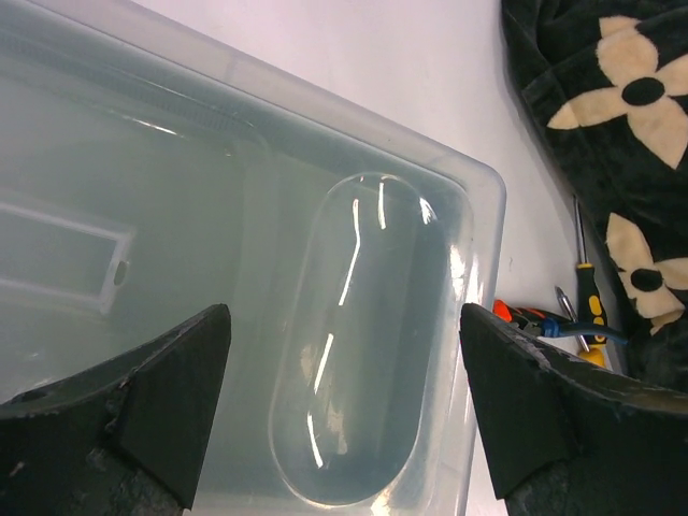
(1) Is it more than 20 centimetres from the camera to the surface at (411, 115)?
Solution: Yes
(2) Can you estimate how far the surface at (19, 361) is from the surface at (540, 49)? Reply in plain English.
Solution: Just about 58.1 centimetres.
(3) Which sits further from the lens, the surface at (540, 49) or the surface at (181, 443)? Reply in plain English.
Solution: The surface at (540, 49) is further.
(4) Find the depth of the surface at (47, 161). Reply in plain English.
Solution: Depth: 30.3 centimetres.
